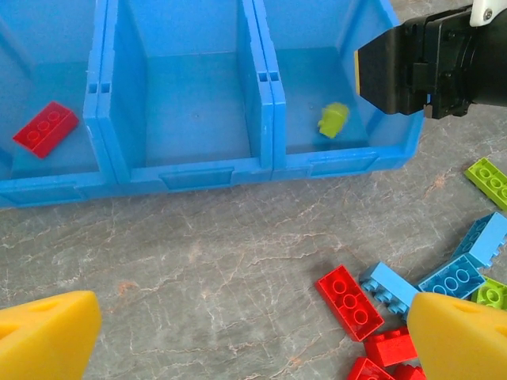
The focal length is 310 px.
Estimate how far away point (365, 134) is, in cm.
39.8
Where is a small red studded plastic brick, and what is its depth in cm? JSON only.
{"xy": [391, 347], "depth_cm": 27.2}
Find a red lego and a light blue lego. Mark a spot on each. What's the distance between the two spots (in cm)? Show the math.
Red lego: pixel (347, 301), depth ~ 30.3 cm
Light blue lego: pixel (481, 243), depth ~ 31.5 cm
Difference in the image plane ~ 15.1 cm
Depth difference = 31.5 - 30.3 = 1.2 cm
Distance = sqrt(difference in the image plane**2 + depth difference**2) = sqrt(15.1**2 + 1.2**2) = 15.1 cm
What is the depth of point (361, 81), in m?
0.250
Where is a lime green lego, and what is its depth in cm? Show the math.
Location: (335, 114)
Opposite edges: (326, 135), (339, 103)
Size in the image = sqrt((339 - 326)**2 + (135 - 103)**2) = 35 px
Actual size ~ 4.1 cm
Depth = focal length * actual size / size in the image = 310 * 4.1 / 35 = 36.3 cm
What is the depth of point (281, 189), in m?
0.366
